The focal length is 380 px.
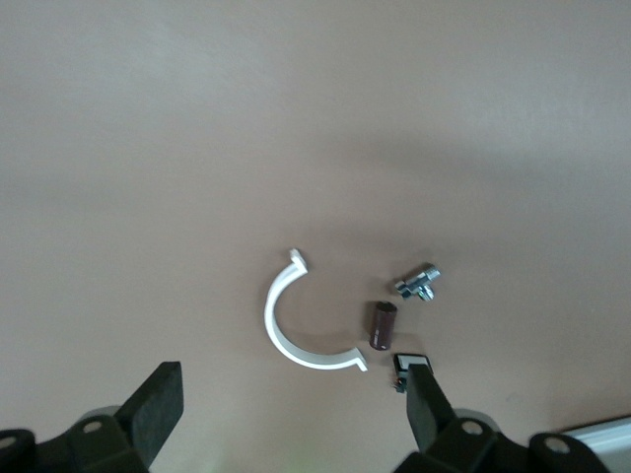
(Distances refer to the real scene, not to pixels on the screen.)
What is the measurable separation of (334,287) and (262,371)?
0.556 ft

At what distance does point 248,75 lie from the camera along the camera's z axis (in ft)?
1.39

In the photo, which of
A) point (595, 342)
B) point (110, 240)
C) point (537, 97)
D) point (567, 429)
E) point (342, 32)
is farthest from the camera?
point (567, 429)

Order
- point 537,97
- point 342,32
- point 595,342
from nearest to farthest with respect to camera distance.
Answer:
point 342,32 → point 537,97 → point 595,342

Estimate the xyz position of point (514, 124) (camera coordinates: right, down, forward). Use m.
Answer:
(0.233, -0.138, 0.451)

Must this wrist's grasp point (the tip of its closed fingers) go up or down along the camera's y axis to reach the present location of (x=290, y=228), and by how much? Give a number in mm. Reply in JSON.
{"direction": "up", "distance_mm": 78}

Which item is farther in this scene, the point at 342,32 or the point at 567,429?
the point at 567,429

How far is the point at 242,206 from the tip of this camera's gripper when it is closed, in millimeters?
337

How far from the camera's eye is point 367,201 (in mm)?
477

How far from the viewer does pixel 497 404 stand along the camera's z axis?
591 mm

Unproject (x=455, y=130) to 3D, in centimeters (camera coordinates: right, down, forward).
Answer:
(16.3, -13.1, 45.2)

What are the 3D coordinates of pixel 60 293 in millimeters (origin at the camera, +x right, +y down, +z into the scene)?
(-342, 70, 503)

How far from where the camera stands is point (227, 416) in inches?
22.82

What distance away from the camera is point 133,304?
51.2 cm

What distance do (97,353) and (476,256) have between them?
1.777 ft

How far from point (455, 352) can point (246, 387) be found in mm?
310

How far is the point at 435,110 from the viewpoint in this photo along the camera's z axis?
443 millimetres

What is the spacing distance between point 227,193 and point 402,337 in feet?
1.03

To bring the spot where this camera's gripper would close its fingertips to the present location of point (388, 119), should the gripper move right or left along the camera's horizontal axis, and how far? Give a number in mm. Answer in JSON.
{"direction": "right", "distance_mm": 92}

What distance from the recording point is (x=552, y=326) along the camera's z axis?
54.7cm

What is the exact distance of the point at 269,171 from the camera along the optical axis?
46.0 cm

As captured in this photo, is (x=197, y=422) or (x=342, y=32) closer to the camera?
(x=342, y=32)

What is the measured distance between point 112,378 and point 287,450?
0.29 m

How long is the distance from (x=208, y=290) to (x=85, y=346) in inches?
7.84

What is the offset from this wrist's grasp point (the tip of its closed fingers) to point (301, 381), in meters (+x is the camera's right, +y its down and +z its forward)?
(-0.015, 0.146, 0.399)

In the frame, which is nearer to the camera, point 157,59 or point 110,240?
point 157,59

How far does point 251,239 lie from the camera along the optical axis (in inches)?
19.21
